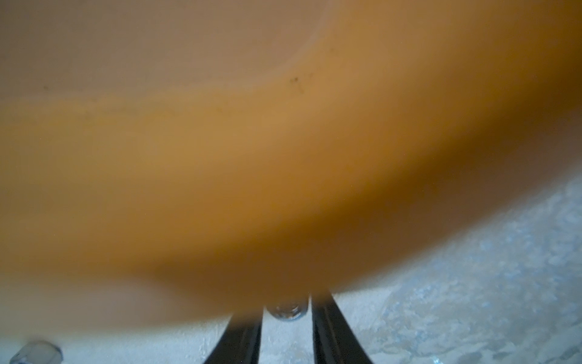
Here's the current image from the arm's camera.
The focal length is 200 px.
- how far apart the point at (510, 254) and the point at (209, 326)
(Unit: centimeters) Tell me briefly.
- Close to 15.1 cm.
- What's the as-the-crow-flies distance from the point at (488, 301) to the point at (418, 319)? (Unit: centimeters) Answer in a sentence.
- I get 3.4 cm.
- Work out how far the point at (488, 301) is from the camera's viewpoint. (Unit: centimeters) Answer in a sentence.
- I'd say 10.3 cm.
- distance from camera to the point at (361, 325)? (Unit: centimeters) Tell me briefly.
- Approximately 10.9 cm.
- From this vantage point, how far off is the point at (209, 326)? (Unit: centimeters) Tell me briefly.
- About 11.1 cm from the camera.
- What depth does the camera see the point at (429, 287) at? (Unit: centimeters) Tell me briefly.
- About 10.0 cm from the camera.
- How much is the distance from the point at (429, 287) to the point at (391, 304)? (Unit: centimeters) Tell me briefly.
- Around 1.9 cm, point to point.
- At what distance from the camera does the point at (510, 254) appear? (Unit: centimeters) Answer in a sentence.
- Its depth is about 9.3 cm.
